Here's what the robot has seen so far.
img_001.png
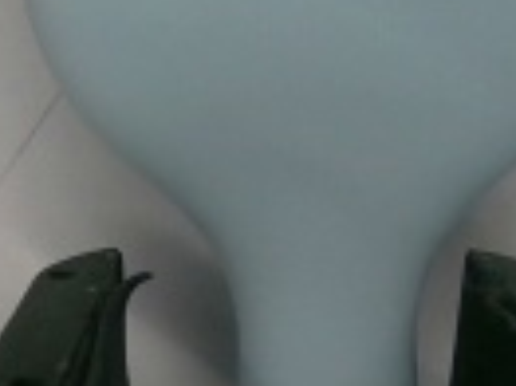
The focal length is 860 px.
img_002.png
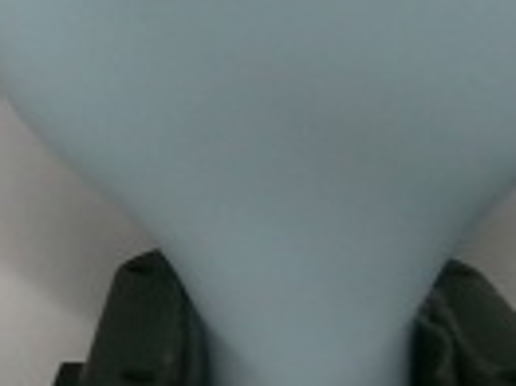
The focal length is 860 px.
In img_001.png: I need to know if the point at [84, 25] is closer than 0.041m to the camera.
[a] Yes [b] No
[b]
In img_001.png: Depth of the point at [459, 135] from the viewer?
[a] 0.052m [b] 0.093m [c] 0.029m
[b]
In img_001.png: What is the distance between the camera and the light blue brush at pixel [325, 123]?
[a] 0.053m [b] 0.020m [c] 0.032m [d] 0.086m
[d]
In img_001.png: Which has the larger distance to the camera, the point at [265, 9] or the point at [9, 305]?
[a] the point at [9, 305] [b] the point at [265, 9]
[a]
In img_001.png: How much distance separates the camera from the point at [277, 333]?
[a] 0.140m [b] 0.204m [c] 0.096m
[c]
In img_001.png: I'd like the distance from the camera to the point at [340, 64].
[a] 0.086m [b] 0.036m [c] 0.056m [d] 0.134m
[a]
